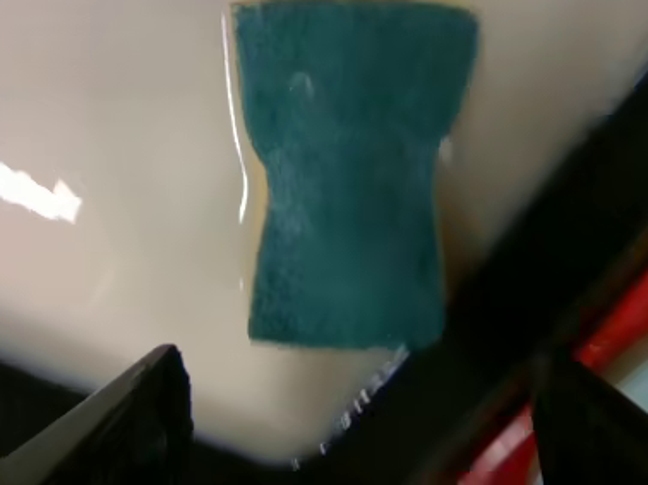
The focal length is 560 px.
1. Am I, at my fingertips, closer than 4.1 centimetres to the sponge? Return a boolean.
False
